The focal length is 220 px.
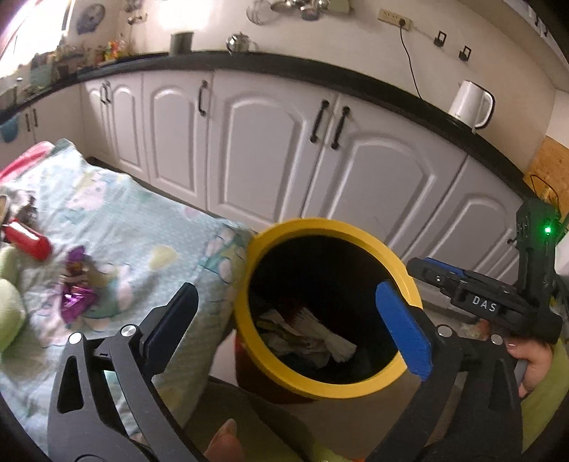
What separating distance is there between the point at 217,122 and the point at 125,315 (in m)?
0.67

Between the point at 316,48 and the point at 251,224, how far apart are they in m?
0.93

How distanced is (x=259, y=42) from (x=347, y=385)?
137.6 centimetres

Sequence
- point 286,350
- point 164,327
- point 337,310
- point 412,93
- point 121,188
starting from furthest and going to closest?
point 412,93
point 337,310
point 286,350
point 121,188
point 164,327

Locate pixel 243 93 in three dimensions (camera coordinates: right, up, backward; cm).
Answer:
(-12.2, 40.0, -56.5)

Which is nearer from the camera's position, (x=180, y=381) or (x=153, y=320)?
(x=153, y=320)

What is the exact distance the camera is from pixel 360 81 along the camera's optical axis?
42.7cm

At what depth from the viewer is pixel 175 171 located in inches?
34.18

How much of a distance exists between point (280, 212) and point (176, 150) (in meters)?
0.51

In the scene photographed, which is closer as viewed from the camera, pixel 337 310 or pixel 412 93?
pixel 337 310

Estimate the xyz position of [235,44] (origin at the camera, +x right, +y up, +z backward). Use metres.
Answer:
(-0.243, 0.900, -0.788)

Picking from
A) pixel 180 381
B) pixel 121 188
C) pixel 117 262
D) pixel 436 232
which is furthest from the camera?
pixel 436 232

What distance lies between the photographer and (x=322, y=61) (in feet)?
2.82

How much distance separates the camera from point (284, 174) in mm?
691

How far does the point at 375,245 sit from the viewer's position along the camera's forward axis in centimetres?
34.8

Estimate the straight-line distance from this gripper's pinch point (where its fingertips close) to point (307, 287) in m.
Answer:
0.30

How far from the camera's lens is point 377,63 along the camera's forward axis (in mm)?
761

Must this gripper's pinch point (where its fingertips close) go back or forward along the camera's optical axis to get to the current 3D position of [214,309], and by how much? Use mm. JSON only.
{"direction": "forward", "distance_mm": 45}

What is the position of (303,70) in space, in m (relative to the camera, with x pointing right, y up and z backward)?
(0.050, 0.403, -0.459)

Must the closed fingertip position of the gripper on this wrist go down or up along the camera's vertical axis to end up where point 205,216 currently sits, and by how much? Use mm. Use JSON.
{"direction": "up", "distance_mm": 46}

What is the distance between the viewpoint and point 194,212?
0.819 feet

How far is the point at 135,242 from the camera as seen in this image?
0.643ft

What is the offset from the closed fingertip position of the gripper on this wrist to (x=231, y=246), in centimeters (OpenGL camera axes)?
(-5.7, 1.3, -10.1)

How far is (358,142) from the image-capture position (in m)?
0.54

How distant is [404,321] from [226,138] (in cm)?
73.6

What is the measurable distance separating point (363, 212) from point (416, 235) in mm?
205

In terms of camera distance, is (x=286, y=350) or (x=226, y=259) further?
(x=286, y=350)
